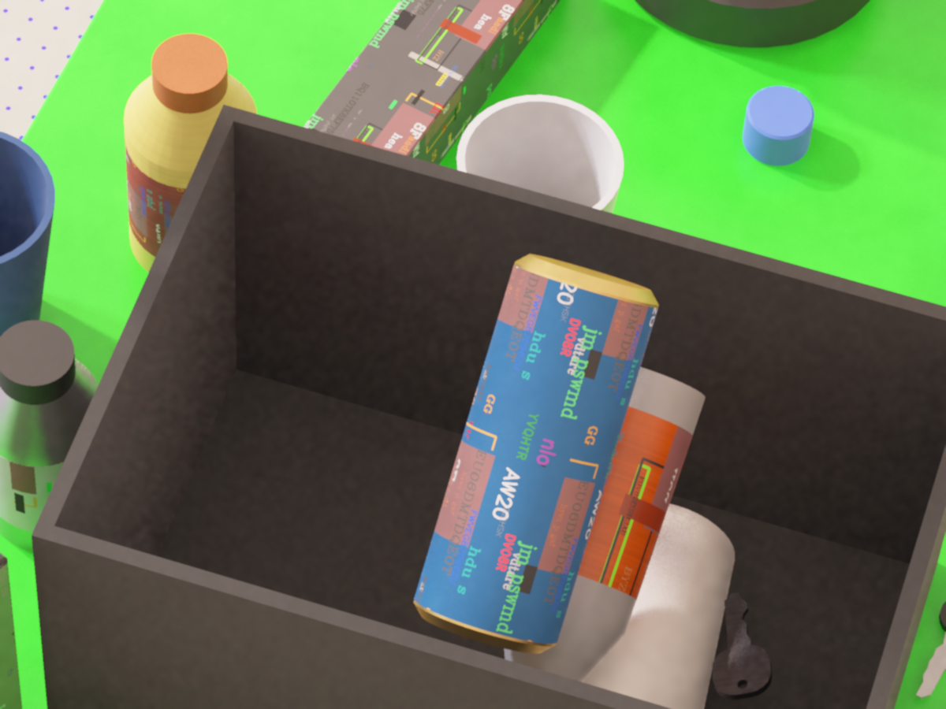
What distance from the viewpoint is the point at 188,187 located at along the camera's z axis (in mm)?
1523

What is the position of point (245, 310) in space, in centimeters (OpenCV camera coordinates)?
(-9.0, -1.7, 164.3)

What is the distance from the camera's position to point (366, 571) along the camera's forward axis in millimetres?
1629

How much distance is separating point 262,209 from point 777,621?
0.26 m

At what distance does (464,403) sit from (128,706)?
0.21 m

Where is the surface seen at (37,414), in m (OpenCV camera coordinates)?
(-0.165, 0.023, 1.562)

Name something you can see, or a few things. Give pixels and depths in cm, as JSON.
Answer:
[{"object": "key", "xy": [740, 657], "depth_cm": 155.9}, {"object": "can", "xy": [535, 454], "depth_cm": 143.5}]

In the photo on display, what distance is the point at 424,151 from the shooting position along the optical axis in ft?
5.63

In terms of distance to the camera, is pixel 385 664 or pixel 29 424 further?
pixel 29 424

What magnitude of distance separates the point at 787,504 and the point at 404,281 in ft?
0.59

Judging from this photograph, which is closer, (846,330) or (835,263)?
(846,330)

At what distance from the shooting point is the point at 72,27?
2707 mm

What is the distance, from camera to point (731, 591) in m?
1.63

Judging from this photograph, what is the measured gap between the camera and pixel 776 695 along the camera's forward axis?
5.267 ft

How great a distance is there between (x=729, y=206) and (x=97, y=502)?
1.195 feet

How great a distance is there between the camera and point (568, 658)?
4.887 feet

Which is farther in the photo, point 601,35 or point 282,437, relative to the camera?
point 601,35

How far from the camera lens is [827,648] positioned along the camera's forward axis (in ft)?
5.31
